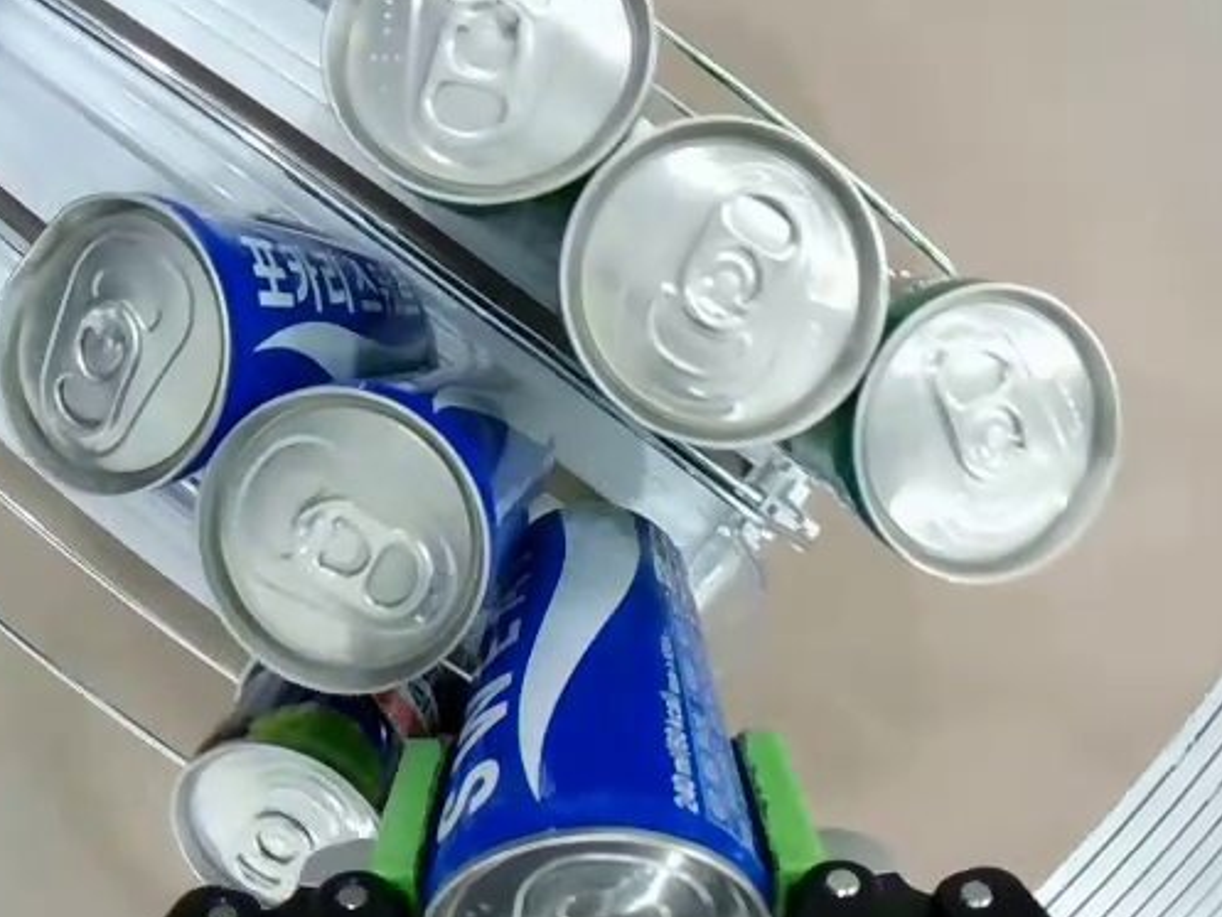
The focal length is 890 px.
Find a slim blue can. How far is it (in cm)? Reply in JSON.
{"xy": [569, 716], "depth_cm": 12.7}
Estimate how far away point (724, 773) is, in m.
0.126
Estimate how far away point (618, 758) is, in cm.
11.7
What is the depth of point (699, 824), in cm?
10.8
